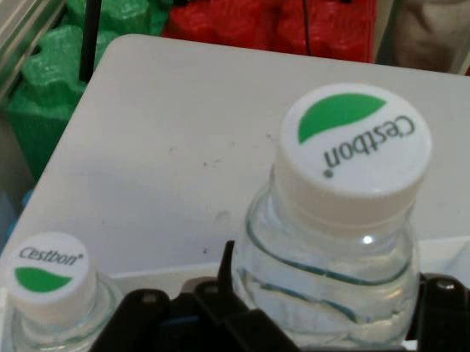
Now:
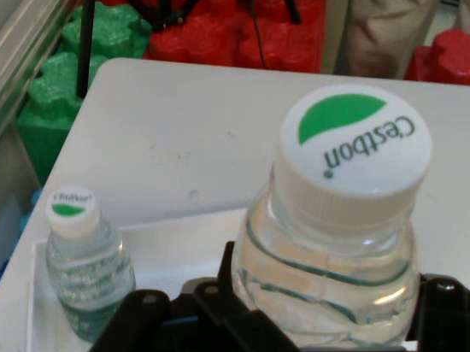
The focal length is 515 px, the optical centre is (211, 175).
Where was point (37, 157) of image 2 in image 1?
[31, 150]
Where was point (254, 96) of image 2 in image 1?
[300, 88]
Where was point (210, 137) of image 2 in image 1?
[245, 140]
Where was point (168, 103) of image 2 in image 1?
[193, 93]
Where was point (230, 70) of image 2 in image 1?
[269, 55]
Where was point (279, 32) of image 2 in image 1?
[326, 12]
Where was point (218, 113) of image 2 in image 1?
[255, 108]
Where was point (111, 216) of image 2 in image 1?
[116, 239]
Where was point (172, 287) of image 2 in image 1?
hidden
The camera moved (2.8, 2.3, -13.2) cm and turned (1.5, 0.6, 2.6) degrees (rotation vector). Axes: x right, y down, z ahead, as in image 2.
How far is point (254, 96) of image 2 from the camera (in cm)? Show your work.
In image 1: (300, 88)
Lens distortion: small
With the camera's turn undone = (300, 88) rotated by (-1.5, -0.6, -2.6) degrees = (290, 98)
Parallax in x = 290 - 254 = 36 px
Pixels from centre = 290 - 211 = 79 px
Depth = (focal length * move right - pixels from centre * move ahead) / parallax = (515 * 2.8 - 79 * (-13.2)) / 36 = (1442 - (-1042.8)) / 36 = 2484.8 / 36 = 69.0 cm
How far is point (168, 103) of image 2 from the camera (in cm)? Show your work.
In image 1: (193, 93)
Lens distortion: small
With the camera's turn undone = (193, 93) rotated by (-1.5, -0.6, -2.6) degrees = (184, 108)
Parallax in x = 184 - 168 = 16 px
Pixels from centre = 184 - 211 = -27 px
Depth = (focal length * move right - pixels from centre * move ahead) / parallax = (515 * 2.8 - (-27) * (-13.2)) / 16 = (1442 - 356.4) / 16 = 1085.6 / 16 = 67.8 cm
